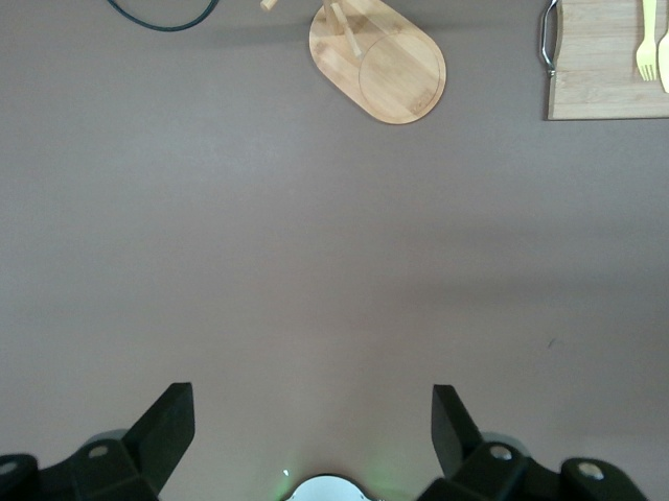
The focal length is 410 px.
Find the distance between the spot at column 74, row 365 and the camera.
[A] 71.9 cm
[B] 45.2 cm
[A] 71.9 cm
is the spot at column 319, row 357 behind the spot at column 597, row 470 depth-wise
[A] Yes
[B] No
[A] Yes
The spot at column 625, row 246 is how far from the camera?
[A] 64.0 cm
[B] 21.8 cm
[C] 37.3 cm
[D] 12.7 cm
[A] 64.0 cm
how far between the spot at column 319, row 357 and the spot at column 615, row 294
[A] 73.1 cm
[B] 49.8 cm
[B] 49.8 cm
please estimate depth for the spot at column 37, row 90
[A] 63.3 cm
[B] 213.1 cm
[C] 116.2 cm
[A] 63.3 cm
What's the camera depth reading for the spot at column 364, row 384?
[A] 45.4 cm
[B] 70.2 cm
[B] 70.2 cm
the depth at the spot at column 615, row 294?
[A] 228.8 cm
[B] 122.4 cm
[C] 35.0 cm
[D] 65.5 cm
[D] 65.5 cm
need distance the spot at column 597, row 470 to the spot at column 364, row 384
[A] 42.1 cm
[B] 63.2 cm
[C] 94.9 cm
[B] 63.2 cm
